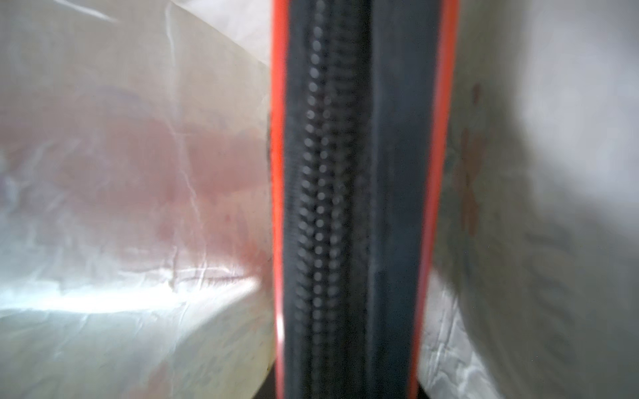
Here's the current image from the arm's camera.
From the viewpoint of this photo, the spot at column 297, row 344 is 2.1 in away.
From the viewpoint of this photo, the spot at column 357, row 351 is 2.2 in away.
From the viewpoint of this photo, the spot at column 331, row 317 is 2.1 in away.
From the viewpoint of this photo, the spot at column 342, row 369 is 2.2 in away.
